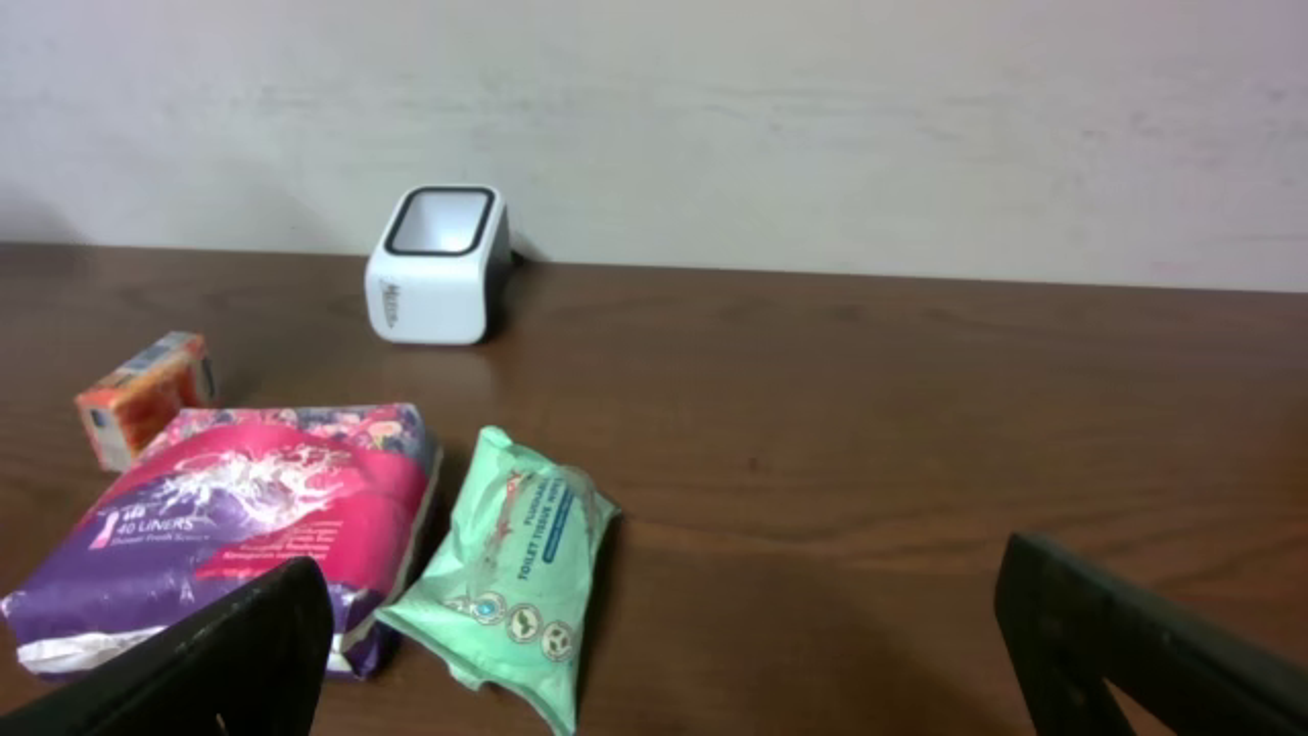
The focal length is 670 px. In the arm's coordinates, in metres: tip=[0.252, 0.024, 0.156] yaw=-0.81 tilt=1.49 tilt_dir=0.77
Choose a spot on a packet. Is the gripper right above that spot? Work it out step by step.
Packet: at (493, 606)
Spot straight below the gripper: below the image
Gap right in the image ≈ -0.059 m
Gap up in the image ≈ 0.103 m
Image right, in the arm's axes = (cos(yaw), sin(yaw)) = (cos(-0.81), sin(-0.81)) = (0.689, -0.724)
Image up, in the arm's axes = (-sin(yaw), cos(yaw)) = (0.724, 0.689)
Move = gap right · image right + gap up · image up = -0.059 · (0.689, -0.724) + 0.103 · (0.724, 0.689) = (0.034, 0.114) m
Goal = tip + move = (0.252, 0.024) + (0.034, 0.114) = (0.286, 0.138) m
Length of the move = √(0.034² + 0.114²) = 0.119 m
Lined up (within 0.02 m)? 0.119 ≥ 0.02, so no
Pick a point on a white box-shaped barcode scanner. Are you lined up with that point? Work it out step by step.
White box-shaped barcode scanner: at (442, 256)
Spot straight below the gripper: below the image
Gap right in the image ≈ -0.149 m
Gap up in the image ≈ 0.375 m
Image right, in the arm's axes = (cos(yaw), sin(yaw)) = (cos(-0.81), sin(-0.81)) = (0.689, -0.724)
Image up, in the arm's axes = (-sin(yaw), cos(yaw)) = (0.724, 0.689)
Move = gap right · image right + gap up · image up = -0.149 · (0.689, -0.724) + 0.375 · (0.724, 0.689) = (0.169, 0.366) m
Goal = tip + move = (0.252, 0.024) + (0.169, 0.366) = (0.421, 0.390) m
Length of the move = √(0.169² + 0.366²) = 0.403 m
Lined up (within 0.02 m)? 0.403 ≥ 0.02, so no
